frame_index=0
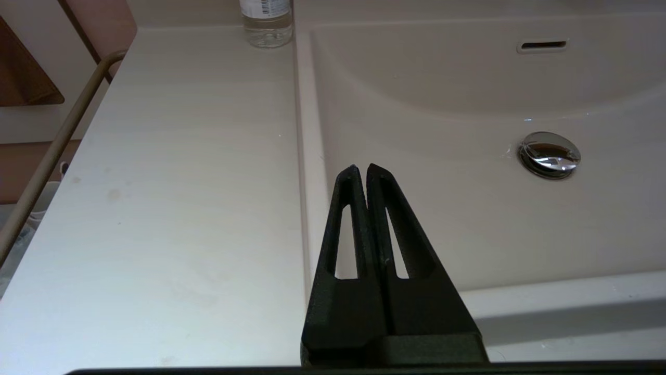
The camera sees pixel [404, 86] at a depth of 43.8 cm.
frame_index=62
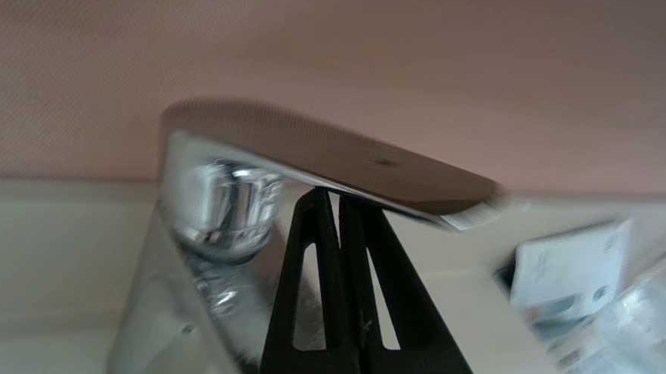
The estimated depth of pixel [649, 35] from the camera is 30.9 cm.
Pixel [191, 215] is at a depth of 15.0 cm.
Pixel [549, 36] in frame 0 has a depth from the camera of 41.4 cm.
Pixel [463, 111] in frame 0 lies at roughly 46.5 cm from the camera.
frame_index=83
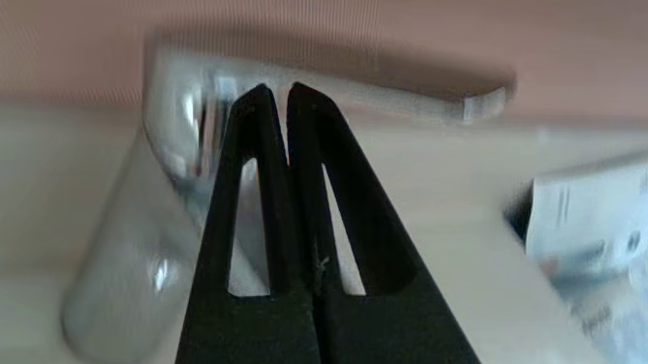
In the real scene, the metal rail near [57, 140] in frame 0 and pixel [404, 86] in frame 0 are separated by 44.2 cm, point to point.
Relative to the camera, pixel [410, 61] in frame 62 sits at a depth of 25.1 cm.
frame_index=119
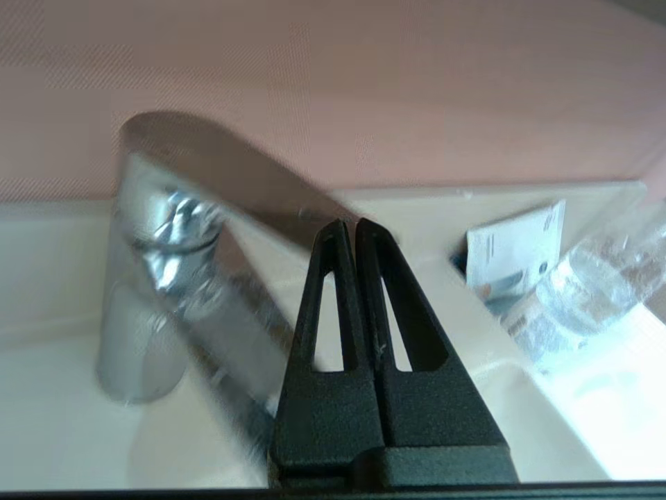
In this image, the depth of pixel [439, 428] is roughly 7.0 cm.
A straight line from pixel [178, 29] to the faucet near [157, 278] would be 11.0 cm long.
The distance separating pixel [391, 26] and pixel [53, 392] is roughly 27.2 cm.
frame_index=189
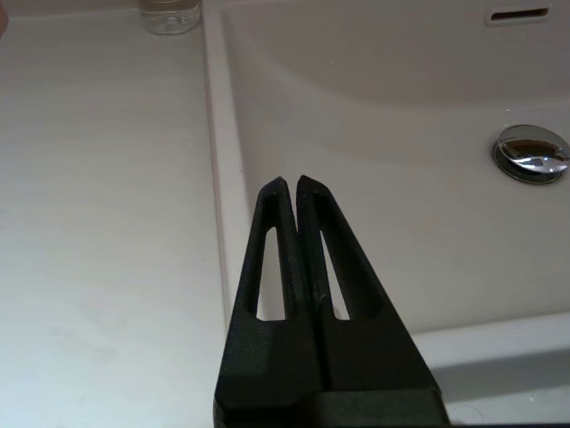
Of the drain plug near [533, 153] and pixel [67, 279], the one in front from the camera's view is pixel [67, 279].
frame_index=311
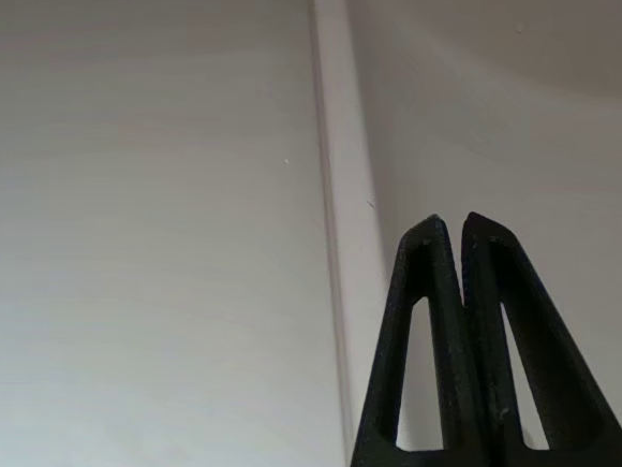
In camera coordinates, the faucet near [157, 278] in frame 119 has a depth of 16.2 cm.
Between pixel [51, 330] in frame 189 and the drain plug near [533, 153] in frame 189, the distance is 44.8 cm.
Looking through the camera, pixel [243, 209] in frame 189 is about 23.6 cm away.
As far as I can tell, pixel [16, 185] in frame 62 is 20.4 cm from the camera.
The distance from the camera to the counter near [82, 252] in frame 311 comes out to 35.1 cm.
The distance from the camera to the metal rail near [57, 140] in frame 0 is 41.4 cm.
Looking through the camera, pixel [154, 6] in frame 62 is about 18.2 cm away.
